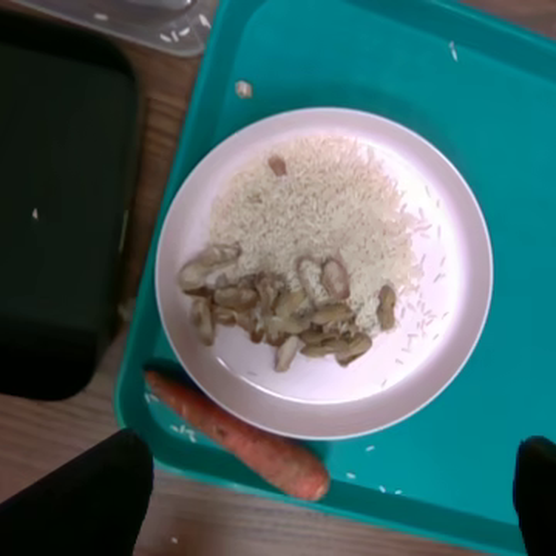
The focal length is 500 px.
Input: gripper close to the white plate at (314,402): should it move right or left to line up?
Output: Left
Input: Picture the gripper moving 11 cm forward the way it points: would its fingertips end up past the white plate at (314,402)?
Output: No
